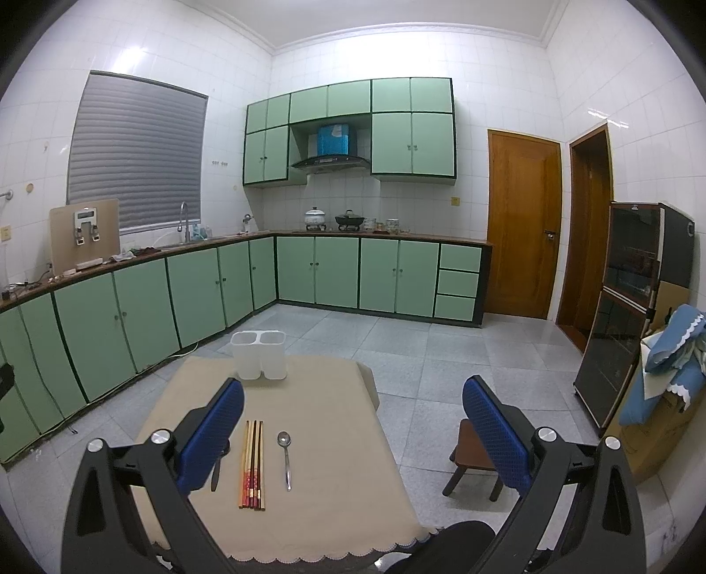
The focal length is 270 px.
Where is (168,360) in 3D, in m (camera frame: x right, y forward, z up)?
(-1.360, 1.634, -0.441)

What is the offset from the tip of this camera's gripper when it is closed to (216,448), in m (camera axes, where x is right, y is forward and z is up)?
(-0.057, -0.040, -0.024)

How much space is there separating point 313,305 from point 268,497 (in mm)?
2524

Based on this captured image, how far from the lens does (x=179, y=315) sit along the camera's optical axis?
1.676 metres

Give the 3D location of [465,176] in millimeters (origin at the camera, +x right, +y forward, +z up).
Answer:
(1185, 2483, 1307)

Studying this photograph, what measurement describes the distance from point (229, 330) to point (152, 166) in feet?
5.408

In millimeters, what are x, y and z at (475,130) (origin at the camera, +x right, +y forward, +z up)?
(1320, 2281, 1829)

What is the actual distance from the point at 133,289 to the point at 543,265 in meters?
3.693

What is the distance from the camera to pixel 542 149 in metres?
2.085

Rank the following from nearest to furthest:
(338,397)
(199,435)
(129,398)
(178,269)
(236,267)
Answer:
(199,435) → (338,397) → (129,398) → (178,269) → (236,267)

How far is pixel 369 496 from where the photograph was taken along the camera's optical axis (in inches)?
15.06

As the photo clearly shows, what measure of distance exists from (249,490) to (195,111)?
118.05 inches

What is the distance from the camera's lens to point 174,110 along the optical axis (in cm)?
161.4

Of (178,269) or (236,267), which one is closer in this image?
(178,269)

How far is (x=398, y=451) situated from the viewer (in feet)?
3.481

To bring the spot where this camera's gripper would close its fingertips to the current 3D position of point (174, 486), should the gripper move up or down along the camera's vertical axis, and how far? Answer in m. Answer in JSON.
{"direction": "down", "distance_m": 0.018}

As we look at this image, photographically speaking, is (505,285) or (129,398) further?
(505,285)

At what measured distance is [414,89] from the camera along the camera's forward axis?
1.965 metres

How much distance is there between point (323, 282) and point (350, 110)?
5.901 feet

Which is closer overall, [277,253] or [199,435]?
[199,435]

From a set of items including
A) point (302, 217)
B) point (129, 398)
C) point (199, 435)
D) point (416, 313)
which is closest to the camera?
point (199, 435)

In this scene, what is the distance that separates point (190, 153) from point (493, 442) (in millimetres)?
2895

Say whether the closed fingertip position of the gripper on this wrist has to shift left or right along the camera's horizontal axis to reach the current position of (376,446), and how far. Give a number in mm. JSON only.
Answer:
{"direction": "right", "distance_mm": 48}

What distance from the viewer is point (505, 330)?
91.76 inches

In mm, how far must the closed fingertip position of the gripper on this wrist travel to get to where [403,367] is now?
1714

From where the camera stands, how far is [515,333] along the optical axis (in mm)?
2248

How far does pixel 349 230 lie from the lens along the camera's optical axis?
267.8 cm
